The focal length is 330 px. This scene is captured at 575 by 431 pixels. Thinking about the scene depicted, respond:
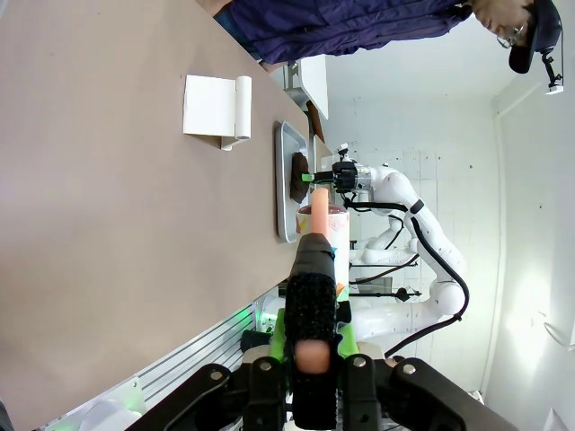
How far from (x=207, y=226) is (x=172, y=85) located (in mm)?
249

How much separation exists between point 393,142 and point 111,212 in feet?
12.572

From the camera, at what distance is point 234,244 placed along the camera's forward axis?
66.8cm

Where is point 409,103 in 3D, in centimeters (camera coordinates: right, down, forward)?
(148.7, -142.6, 363.7)

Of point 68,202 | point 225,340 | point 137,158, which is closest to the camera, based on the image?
point 68,202

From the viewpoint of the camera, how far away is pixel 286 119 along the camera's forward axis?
101.5 cm

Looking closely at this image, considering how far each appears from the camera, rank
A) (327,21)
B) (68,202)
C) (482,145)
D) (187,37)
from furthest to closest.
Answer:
(482,145) > (327,21) > (187,37) > (68,202)

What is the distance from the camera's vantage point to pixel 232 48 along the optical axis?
643mm

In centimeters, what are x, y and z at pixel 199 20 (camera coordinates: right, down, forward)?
(-16.3, -37.1, 51.2)

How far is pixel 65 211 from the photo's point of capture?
0.924 ft

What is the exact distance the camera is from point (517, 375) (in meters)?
2.586

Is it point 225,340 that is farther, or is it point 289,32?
point 225,340

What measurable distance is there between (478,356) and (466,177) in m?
2.247

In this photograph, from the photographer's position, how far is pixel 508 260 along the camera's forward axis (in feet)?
10.266

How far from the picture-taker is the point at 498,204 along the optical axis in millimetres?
3279

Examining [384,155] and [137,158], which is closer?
[137,158]

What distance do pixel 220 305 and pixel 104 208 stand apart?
32.7 cm

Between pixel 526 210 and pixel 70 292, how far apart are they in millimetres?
3552

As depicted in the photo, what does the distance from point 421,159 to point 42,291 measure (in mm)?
3929

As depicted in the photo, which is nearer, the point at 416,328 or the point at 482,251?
the point at 416,328

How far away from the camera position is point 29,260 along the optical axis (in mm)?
236

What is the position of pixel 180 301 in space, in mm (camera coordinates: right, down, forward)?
(-167, 126, 477)

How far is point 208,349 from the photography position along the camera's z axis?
80.7 centimetres
